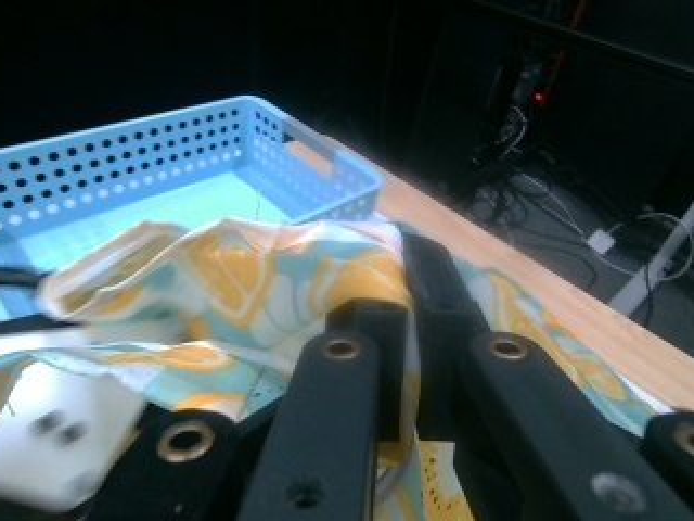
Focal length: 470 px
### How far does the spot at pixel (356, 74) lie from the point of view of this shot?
~1.47 meters

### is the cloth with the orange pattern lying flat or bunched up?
it's bunched up and creased where the gripper is holding it.

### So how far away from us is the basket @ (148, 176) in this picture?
~0.48 meters

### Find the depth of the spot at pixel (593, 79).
~1.69 meters

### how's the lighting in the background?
very dark, mostly in shadow

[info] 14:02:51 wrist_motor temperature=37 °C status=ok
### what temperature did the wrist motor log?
37 °C

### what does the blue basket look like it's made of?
it looks like it's made of plastic.

